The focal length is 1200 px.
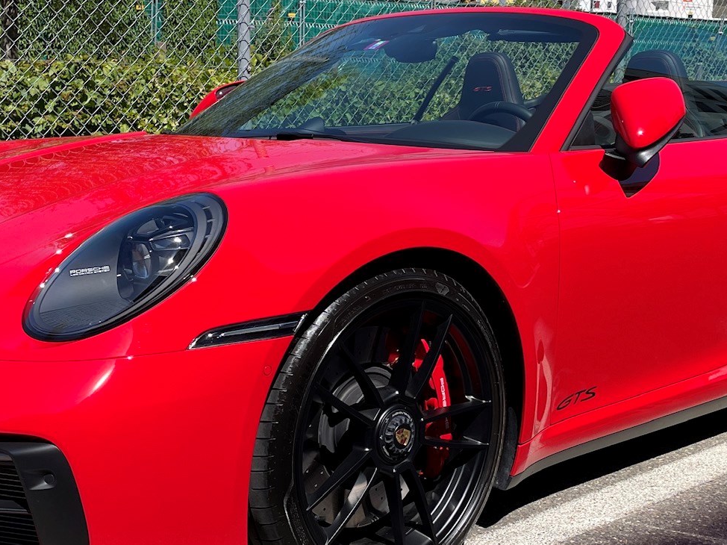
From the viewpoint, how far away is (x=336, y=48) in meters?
3.54

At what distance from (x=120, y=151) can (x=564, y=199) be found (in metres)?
1.12

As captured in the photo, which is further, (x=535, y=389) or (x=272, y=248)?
(x=535, y=389)

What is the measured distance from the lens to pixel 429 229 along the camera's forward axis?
2399 millimetres

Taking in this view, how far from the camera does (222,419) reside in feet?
6.82

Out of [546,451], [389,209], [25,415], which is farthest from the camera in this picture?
[546,451]

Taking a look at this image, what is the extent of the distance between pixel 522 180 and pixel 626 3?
578cm

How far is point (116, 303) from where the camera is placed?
81.1 inches

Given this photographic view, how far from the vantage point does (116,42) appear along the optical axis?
5883mm

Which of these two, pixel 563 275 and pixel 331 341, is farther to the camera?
pixel 563 275

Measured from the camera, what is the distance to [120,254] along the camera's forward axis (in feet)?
7.09

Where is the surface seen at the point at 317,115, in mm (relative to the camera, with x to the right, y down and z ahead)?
(-121, -412, 3159)

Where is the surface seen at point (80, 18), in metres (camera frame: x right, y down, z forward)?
(-1.35, -1.21, 5.74)

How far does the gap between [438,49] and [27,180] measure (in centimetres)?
119

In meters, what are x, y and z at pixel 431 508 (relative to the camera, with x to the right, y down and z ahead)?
(0.14, 0.50, 2.55)

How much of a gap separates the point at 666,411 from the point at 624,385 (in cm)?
24

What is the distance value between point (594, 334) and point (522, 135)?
0.49 meters

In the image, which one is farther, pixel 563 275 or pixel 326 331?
pixel 563 275

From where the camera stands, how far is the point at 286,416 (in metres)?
2.15

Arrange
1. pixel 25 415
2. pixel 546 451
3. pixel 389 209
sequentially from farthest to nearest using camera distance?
1. pixel 546 451
2. pixel 389 209
3. pixel 25 415

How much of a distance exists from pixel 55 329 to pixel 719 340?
192cm

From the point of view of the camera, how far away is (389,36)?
136 inches

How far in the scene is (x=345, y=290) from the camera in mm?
2271
